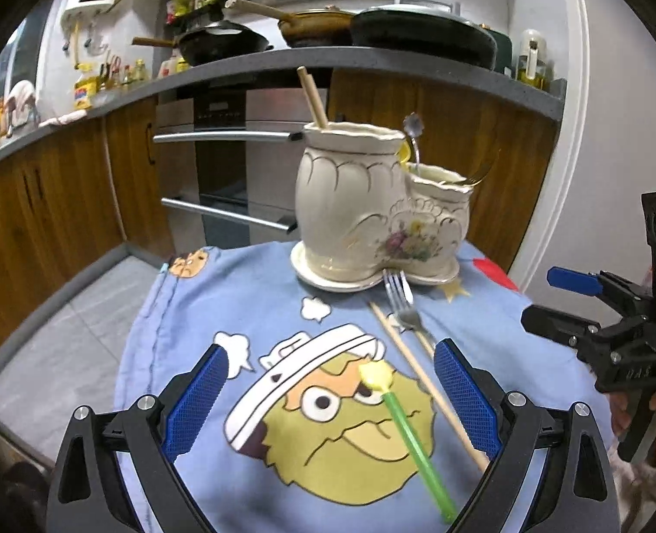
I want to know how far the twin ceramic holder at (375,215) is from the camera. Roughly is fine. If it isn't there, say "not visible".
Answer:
199 millimetres
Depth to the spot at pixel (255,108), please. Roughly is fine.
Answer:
505 millimetres
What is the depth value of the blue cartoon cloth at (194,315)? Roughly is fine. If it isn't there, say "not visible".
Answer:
210 millimetres
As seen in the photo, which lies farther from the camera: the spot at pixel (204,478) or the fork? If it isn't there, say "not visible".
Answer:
The fork
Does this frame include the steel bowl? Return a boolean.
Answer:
False
